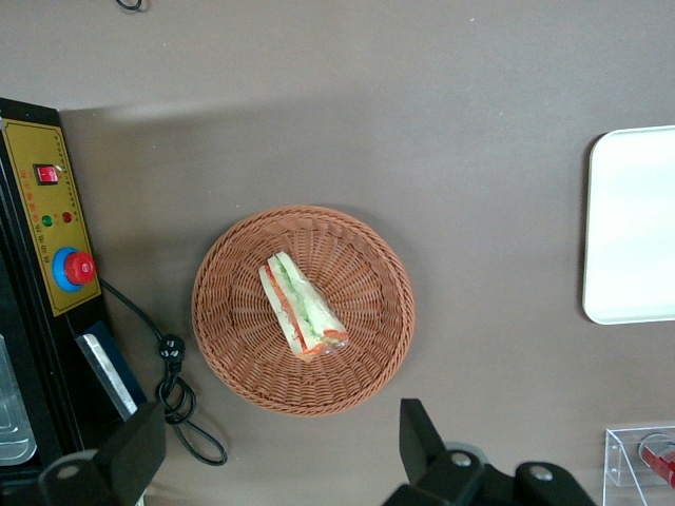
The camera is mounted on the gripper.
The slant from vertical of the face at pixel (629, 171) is 90 degrees.
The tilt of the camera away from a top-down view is 11 degrees.
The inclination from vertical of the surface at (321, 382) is 46 degrees.
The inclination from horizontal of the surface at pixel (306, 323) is 43 degrees.
